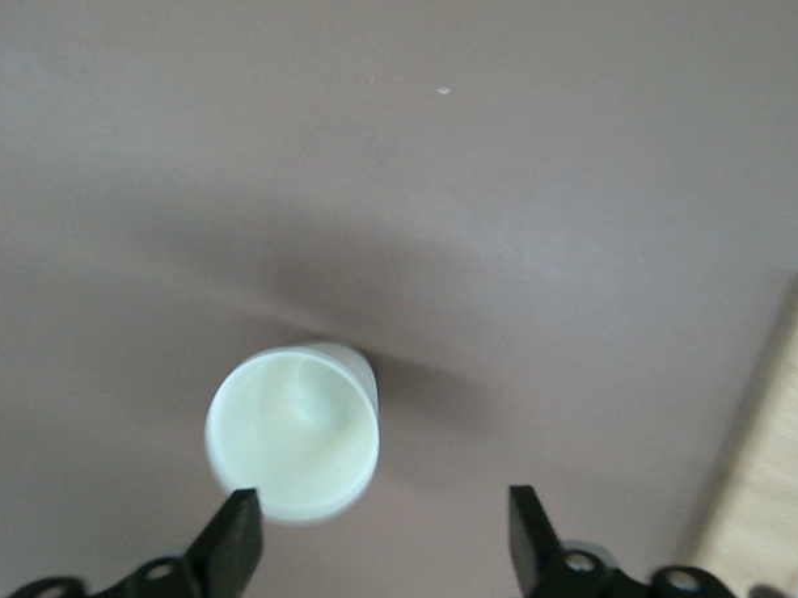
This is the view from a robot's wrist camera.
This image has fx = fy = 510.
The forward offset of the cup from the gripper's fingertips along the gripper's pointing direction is 11.9 cm.
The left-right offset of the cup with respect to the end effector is 5.8 cm left.
